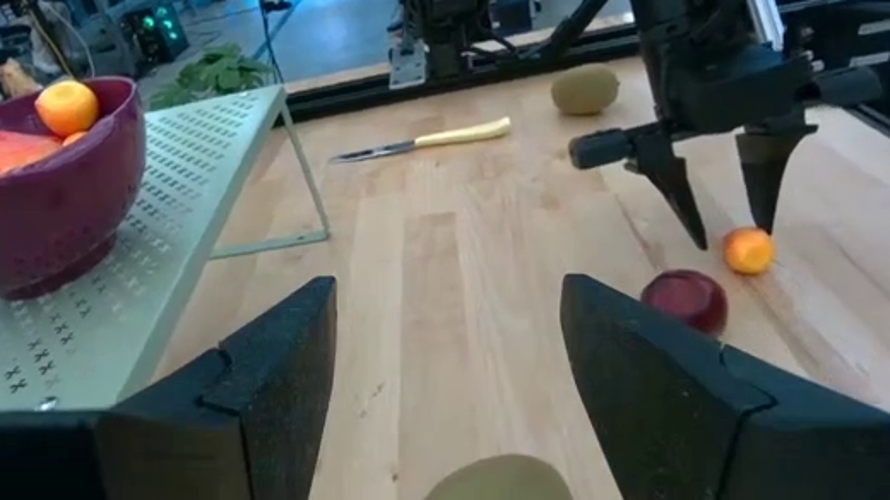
To back the gripper away from the purple perforated bowl at <7, 242> along the image's horizontal axis, should it move left or right?
a: right
b: left
Answer: a: right
The dark red ball fruit at <685, 293> doesn't move. Which way, right or left, does the larger orange oblong fruit at <69, 107> need to travel in the image to reach it?
a: left
b: right
Answer: b: right
If the gripper has to get closer to the dark red ball fruit at <685, 293>, which way should it move vertically in the image, down or up?
a: down
b: up
Answer: a: down
If the purple perforated bowl at <7, 242> is the reference, is the dark red ball fruit at <685, 293> farther from the camera or closer?
a: farther
b: closer
Answer: a: farther
Does 50cm of forward motion undershoot the larger orange oblong fruit at <69, 107>, in terms of where the gripper's fingertips end up?
a: No
b: Yes
Answer: a: No
In the image, is the purple perforated bowl at <7, 242> down or up with respect to the larger orange oblong fruit at <69, 107>?
a: up
b: down
Answer: b: down
